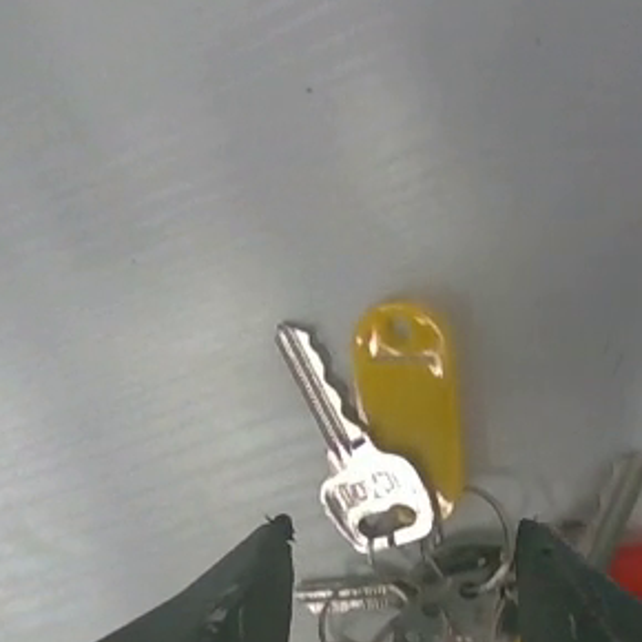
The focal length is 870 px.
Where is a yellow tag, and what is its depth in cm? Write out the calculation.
Position in the image: (404, 359)
Edges: (361, 414), (458, 406)
Apparent size = sqrt((458 - 361)^2 + (414 - 406)^2) = 97 px
Physical size ≈ 2.1 cm
Distance from the camera = focal length * physical size / apparent size = 870 * 2.1 / 97 = 18.8 cm
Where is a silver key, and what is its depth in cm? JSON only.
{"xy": [375, 496], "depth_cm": 19.0}
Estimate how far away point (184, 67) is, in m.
0.169
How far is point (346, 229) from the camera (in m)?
0.176
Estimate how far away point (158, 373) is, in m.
0.189
